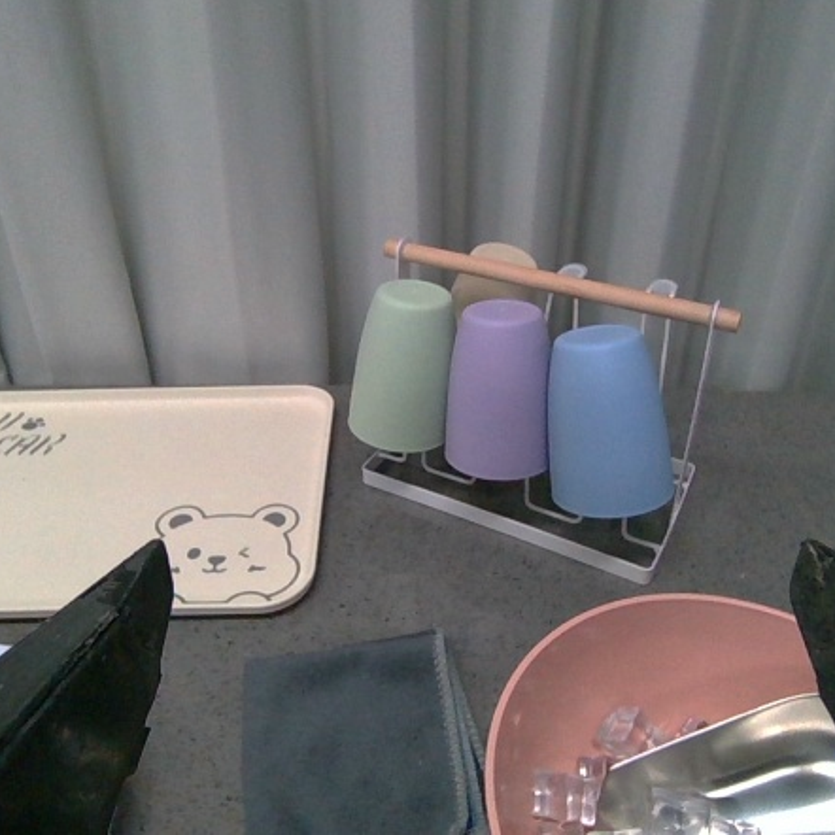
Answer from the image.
As shown by the wrist cam, the gripper reaches the metal scoop in aim by moving down.
Measured from the fingertips, the grey cloth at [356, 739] is 33.9 centimetres away.
With respect to the fingers, the metal scoop is located on the right.
The forward offset of the metal scoop from the gripper's fingertips along the gripper's pointing direction is 12.9 centimetres.
